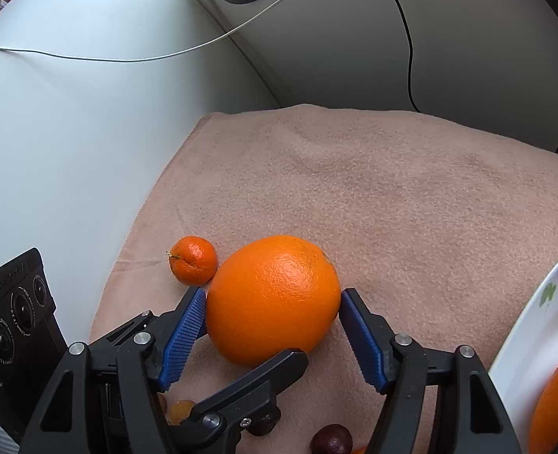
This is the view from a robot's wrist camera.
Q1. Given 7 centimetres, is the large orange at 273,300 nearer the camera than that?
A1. No

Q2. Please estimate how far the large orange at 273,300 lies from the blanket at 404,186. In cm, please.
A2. ~11.2 centimetres

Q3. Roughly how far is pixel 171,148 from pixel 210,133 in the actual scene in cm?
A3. ~6.4 centimetres

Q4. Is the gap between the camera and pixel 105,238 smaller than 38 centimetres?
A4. Yes

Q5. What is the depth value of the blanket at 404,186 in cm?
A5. ~14.0 centimetres

